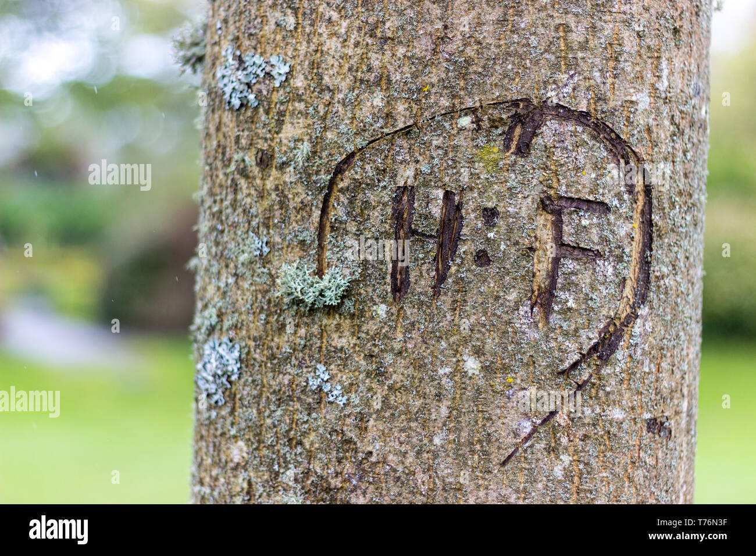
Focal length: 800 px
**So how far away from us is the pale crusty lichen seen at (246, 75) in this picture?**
Around 402 millimeters

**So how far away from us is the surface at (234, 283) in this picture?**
Around 409 millimeters

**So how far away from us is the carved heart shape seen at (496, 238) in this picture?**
Around 377 millimeters

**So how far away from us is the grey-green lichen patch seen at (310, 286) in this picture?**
Around 385 millimeters

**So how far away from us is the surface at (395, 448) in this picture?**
Around 379 millimeters

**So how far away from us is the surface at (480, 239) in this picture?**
Around 377 millimeters

